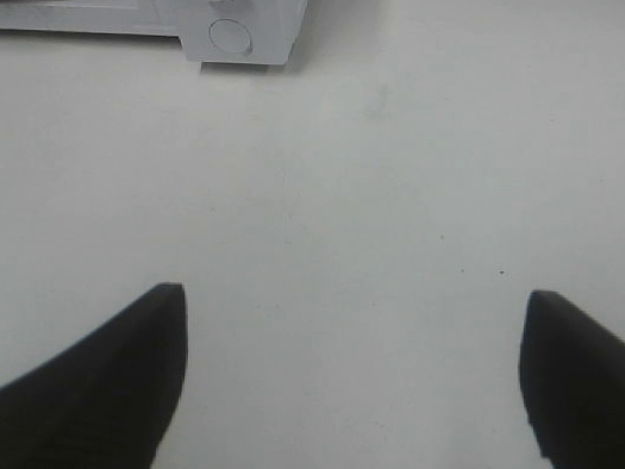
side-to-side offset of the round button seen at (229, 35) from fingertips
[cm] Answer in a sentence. I'd say 10.2 cm to the left.
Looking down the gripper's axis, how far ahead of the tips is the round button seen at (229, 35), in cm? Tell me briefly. About 41.8 cm along the axis.
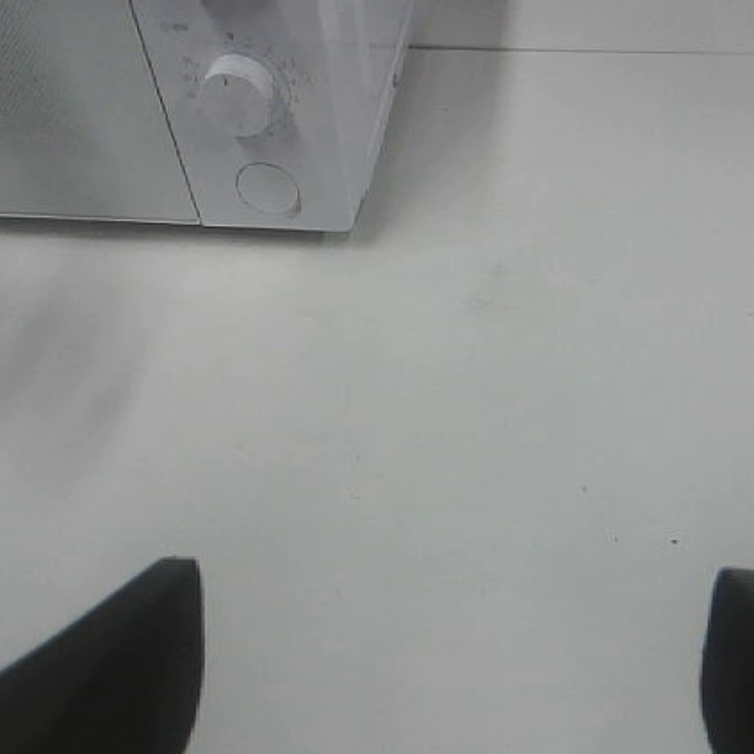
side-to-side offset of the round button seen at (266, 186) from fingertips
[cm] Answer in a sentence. I'd say 10.2 cm to the left.
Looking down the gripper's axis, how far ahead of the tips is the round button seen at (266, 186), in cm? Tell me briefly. About 41.7 cm along the axis.
